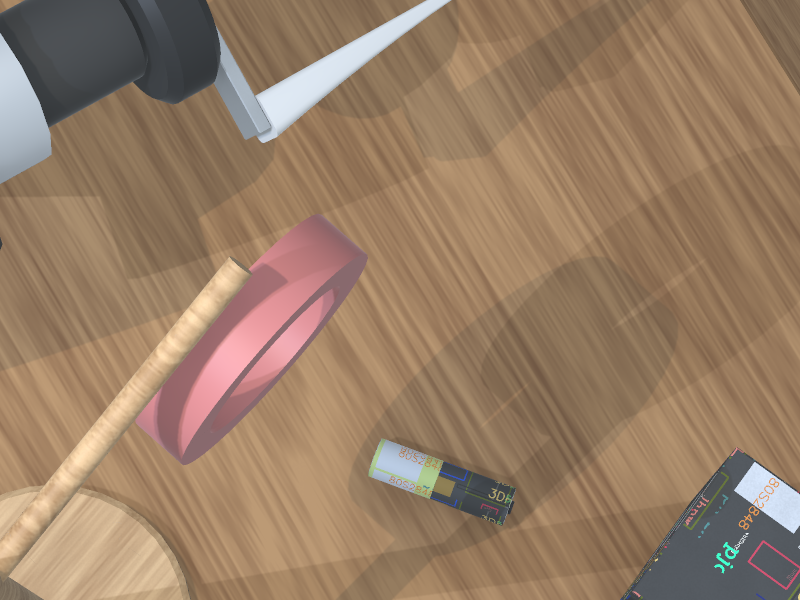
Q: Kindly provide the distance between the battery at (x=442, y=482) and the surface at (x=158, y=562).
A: 0.13m.
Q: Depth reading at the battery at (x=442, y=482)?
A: 1.52m.
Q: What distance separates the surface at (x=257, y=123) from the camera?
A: 1.36m.
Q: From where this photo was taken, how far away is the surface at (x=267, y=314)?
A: 1.27m.
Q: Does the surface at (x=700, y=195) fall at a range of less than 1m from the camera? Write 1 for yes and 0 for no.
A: 0
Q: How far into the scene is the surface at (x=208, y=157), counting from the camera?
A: 1.56m.
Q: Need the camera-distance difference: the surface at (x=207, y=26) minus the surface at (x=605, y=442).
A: -0.20m.
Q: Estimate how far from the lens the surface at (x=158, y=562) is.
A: 1.52m.
